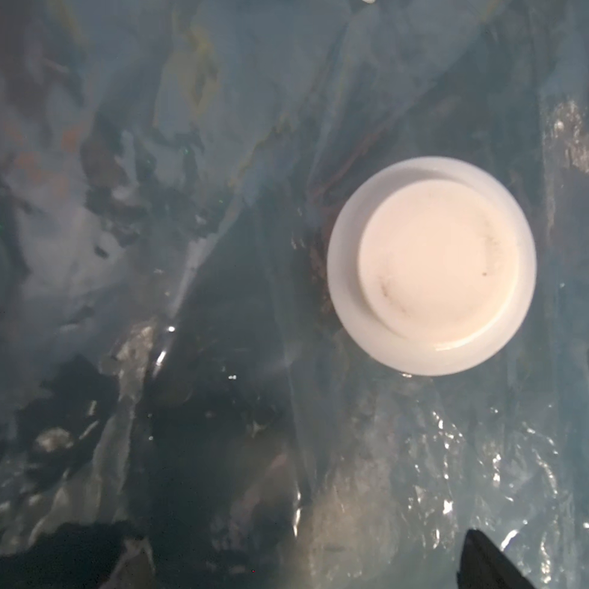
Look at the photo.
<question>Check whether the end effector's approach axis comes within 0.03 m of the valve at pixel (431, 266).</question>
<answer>No</answer>
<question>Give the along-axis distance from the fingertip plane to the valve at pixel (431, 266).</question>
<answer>0.016 m</answer>
